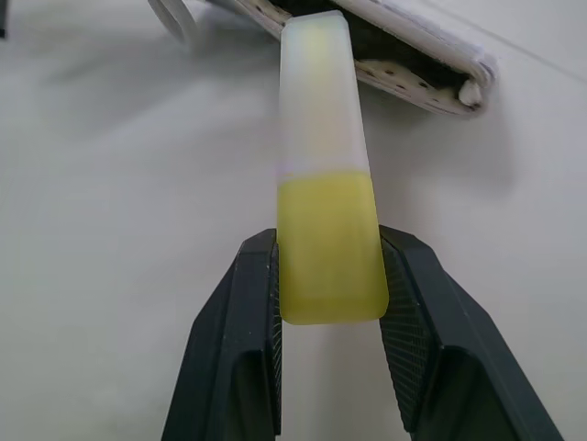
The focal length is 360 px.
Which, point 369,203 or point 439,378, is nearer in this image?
point 439,378

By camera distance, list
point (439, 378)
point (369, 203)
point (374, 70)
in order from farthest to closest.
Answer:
point (374, 70)
point (369, 203)
point (439, 378)

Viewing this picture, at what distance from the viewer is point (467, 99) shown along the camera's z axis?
143 millimetres

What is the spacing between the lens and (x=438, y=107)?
0.494ft

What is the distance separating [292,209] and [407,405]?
4.8 cm

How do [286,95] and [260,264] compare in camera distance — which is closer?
[260,264]

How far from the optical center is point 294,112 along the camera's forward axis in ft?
0.348

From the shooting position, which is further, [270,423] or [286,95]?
[286,95]

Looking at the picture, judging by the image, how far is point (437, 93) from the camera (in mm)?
149

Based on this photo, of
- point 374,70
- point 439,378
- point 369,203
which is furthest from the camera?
point 374,70

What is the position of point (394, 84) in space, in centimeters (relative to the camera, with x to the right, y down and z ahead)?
(4.5, -5.7, 15.3)

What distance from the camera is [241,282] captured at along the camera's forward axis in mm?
69

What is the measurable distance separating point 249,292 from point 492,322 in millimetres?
43

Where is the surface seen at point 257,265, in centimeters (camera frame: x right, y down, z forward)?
(-0.6, 0.9, 7.3)

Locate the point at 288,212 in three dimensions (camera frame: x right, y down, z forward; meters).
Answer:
(0.000, -0.002, 0.089)

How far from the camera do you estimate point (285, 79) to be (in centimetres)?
11.5

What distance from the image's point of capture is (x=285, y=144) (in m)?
0.102

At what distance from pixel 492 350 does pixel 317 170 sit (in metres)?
0.055

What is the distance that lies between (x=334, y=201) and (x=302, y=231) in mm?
11

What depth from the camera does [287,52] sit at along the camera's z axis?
0.395ft

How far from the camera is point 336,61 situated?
11.5 cm

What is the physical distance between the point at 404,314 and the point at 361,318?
1.2 cm

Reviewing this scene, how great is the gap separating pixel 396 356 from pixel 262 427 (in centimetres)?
3.0
